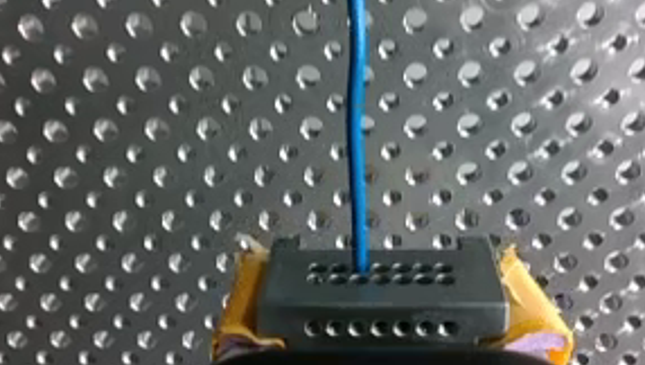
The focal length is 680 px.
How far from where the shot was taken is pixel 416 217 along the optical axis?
10.76 inches

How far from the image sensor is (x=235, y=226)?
0.924ft

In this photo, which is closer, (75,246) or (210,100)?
(210,100)

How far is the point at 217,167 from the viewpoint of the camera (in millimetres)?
274

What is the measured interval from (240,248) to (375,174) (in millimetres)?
66

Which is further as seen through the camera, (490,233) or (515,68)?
(490,233)

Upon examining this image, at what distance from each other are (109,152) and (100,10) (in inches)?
2.17

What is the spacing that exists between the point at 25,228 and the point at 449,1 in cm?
19.6

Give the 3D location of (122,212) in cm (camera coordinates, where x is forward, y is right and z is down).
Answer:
(28.6, -8.2, 1.2)

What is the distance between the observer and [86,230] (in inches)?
11.40

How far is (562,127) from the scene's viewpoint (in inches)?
9.79

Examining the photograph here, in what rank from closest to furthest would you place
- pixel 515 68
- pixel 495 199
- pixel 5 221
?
1. pixel 515 68
2. pixel 495 199
3. pixel 5 221

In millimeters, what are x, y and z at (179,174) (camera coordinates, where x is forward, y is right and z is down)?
(275, -57, -3)

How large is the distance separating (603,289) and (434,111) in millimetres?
106

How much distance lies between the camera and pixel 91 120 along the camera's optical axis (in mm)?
269

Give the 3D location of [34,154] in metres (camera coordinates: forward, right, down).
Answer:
(0.280, -0.114, -0.011)

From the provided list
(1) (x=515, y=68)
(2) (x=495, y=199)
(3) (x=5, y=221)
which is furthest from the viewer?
(3) (x=5, y=221)

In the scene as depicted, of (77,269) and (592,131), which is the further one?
(77,269)

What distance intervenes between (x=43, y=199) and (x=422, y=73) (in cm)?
16.3

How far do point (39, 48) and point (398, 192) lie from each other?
145 mm

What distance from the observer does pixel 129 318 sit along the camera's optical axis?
307mm

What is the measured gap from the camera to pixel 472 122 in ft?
0.839

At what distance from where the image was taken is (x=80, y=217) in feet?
0.952
